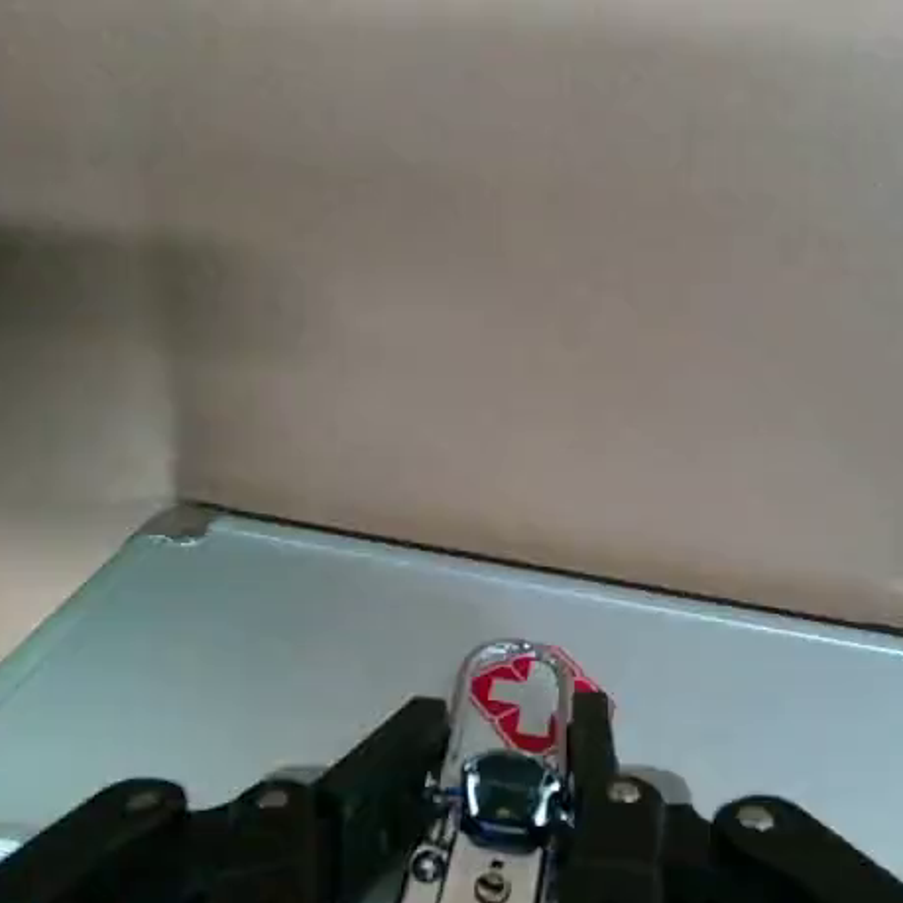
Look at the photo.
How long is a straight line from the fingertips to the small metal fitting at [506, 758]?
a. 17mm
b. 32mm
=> a
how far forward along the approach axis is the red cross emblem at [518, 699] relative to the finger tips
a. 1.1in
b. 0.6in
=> b
